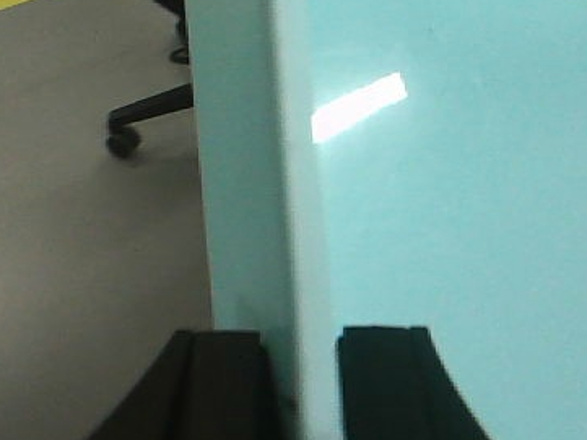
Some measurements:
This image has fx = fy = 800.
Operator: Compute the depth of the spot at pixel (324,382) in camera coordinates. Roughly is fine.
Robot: It's 10 cm away.
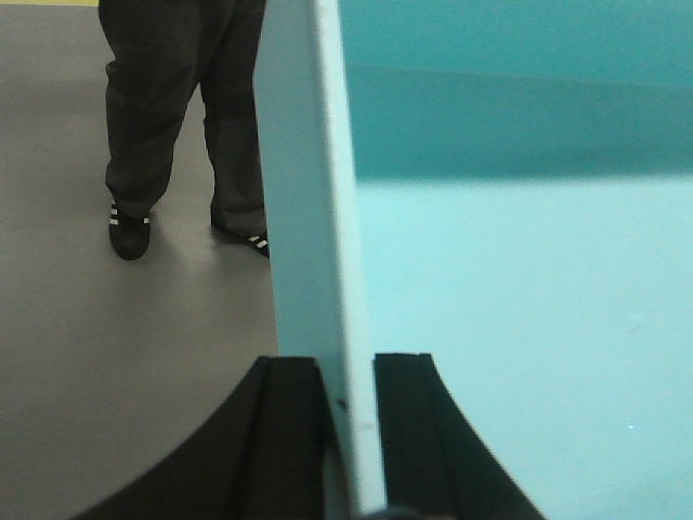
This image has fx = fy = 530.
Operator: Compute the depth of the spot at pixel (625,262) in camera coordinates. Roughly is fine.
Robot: It's 23 cm away.
